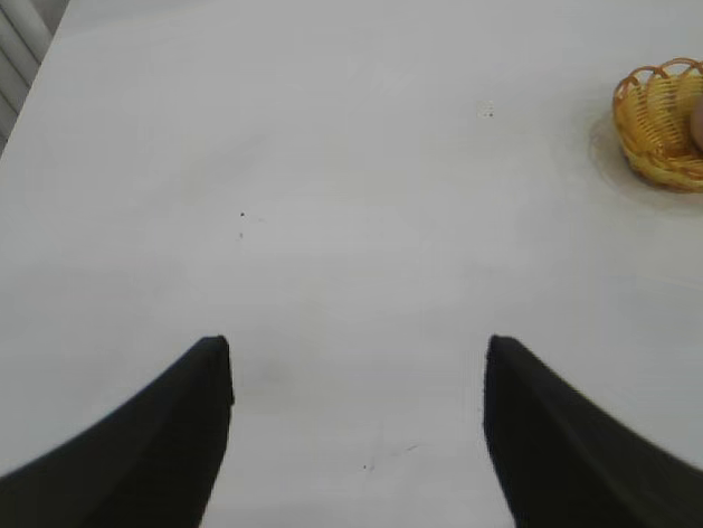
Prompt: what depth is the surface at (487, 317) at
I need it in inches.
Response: 14.5

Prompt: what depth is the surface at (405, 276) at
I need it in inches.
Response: 15.2

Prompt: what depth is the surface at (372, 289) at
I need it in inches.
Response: 15.1

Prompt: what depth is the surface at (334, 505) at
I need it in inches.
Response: 12.2

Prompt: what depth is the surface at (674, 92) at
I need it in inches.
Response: 16.5

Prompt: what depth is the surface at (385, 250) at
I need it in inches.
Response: 15.7

